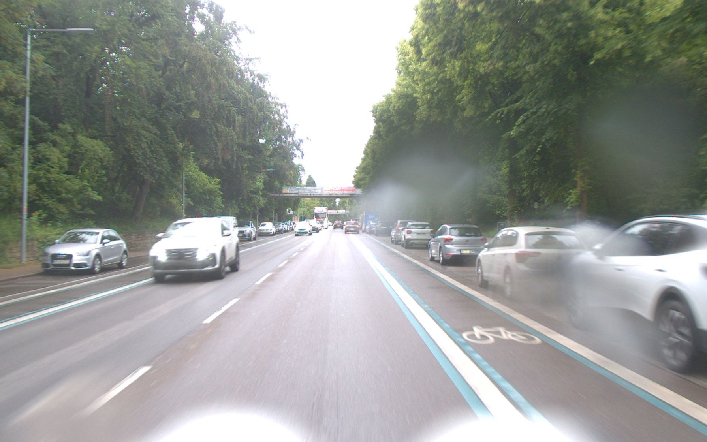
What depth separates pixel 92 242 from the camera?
70.6 feet

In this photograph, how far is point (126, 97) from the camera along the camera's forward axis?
34177 mm

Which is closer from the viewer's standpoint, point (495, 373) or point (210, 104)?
point (495, 373)

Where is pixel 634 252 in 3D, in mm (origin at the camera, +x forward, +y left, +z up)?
(8062, -3569, -387)

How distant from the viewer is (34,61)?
2225cm

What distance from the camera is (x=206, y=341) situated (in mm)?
8002

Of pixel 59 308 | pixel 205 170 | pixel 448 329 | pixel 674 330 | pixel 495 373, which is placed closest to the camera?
pixel 495 373

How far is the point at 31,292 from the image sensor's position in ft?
51.5

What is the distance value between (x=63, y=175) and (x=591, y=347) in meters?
31.2

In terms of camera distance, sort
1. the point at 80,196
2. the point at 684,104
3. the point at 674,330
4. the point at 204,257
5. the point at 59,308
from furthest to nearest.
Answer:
the point at 80,196 > the point at 684,104 > the point at 204,257 > the point at 59,308 > the point at 674,330

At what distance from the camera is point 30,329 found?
962 cm

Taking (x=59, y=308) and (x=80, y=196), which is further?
(x=80, y=196)

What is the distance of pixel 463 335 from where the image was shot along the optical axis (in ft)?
28.6

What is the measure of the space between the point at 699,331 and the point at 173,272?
14.4 m

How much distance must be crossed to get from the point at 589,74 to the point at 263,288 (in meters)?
11.4

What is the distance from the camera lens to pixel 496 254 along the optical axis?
46.3 ft

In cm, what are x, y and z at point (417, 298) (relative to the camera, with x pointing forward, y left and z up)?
(1263, -126, -147)

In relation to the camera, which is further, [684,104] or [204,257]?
[684,104]

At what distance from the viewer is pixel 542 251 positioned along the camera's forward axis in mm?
12500

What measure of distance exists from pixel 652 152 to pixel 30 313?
2431 cm

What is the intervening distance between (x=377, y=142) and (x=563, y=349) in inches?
2300

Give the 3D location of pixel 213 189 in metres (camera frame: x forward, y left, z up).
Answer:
(53.57, 11.74, 2.50)

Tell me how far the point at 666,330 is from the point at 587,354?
2.94 ft
